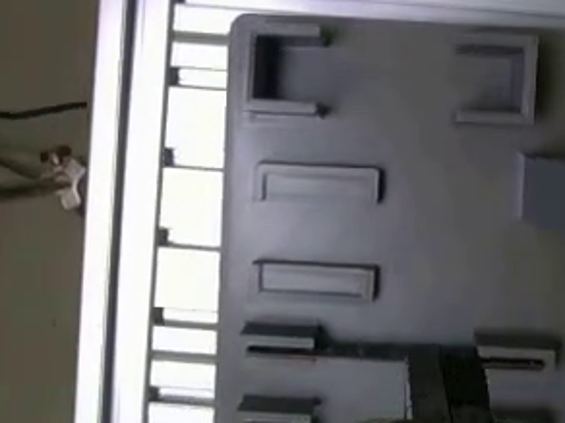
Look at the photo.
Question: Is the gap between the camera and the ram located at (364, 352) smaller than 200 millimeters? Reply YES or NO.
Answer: NO

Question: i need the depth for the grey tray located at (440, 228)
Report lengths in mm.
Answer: 359 millimeters

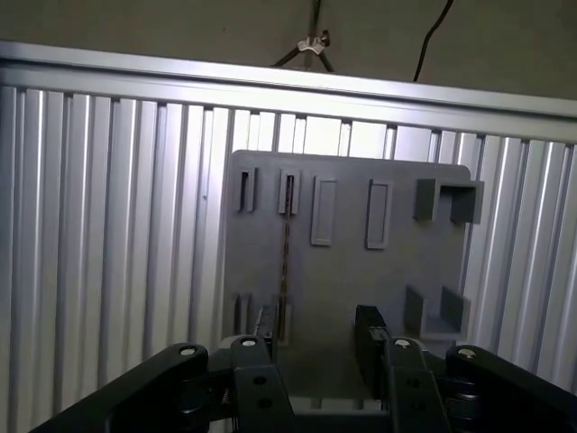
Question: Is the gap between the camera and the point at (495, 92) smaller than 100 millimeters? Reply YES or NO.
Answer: NO

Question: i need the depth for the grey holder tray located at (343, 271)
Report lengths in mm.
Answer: 309 millimeters

